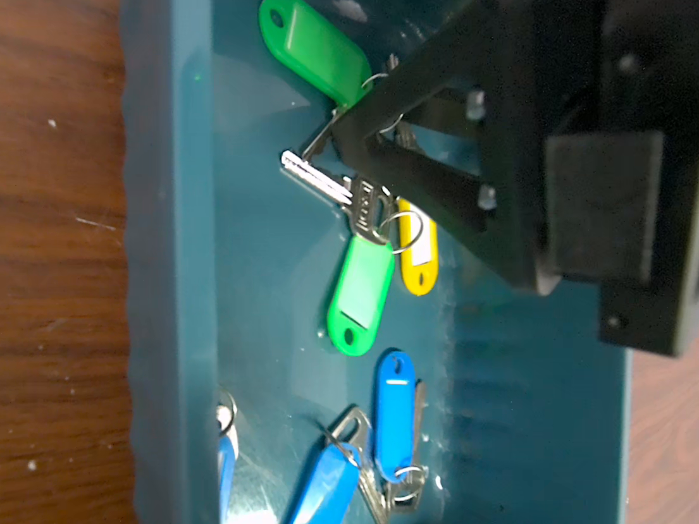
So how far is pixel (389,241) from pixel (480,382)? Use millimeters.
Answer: About 69 millimeters.
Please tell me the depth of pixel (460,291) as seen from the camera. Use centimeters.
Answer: About 20.3 centimeters.
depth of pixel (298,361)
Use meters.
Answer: About 0.145 meters.
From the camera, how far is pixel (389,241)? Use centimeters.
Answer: About 17.8 centimeters.
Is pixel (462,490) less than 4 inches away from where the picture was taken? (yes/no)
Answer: No.
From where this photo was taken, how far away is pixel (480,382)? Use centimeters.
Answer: About 19.2 centimeters.
